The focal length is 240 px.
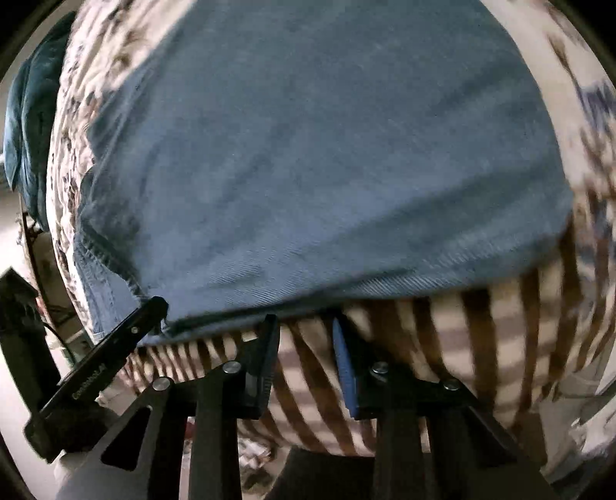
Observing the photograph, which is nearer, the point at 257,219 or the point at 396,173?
the point at 396,173

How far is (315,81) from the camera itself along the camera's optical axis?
6.7 centimetres

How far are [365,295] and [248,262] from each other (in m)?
0.053

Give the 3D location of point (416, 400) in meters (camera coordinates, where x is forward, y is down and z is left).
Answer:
(0.053, 0.039, -0.032)

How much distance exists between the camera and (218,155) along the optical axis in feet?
0.315

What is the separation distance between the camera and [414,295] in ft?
0.253

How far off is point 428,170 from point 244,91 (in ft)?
0.258

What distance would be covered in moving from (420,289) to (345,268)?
28mm

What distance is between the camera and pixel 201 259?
0.122 meters

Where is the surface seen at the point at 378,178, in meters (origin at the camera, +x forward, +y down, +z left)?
(0.069, -0.026, -0.023)

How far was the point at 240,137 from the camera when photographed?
0.286ft

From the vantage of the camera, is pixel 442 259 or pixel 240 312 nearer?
pixel 442 259

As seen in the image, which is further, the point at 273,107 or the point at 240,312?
the point at 240,312

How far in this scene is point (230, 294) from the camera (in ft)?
0.386

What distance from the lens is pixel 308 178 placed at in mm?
81

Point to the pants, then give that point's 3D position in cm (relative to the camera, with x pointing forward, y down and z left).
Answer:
[308,173], at (8.0, -3.1, -0.1)

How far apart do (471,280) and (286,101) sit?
92mm

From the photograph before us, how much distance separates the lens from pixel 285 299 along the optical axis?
0.101m

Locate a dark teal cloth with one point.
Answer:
(27, 127)
